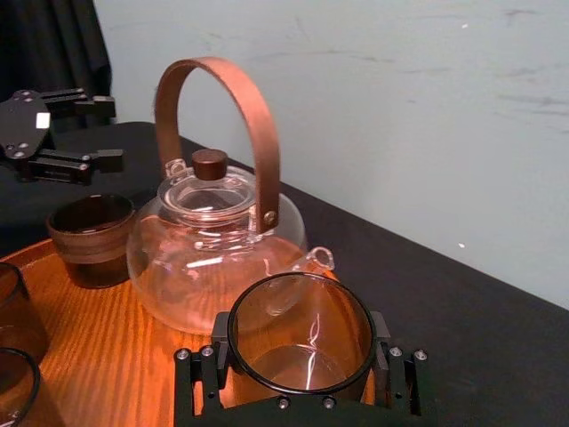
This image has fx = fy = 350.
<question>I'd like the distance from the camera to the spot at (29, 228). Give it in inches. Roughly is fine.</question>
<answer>Around 16in.</answer>
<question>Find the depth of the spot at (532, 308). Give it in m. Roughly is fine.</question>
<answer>Around 0.31m.</answer>
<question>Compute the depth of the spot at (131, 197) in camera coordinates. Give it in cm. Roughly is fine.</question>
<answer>Around 47cm.</answer>
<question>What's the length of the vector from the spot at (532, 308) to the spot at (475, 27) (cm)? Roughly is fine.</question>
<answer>Around 25cm.</answer>
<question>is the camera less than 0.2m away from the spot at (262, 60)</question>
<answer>No.</answer>
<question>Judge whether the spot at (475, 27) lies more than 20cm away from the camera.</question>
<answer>Yes.</answer>
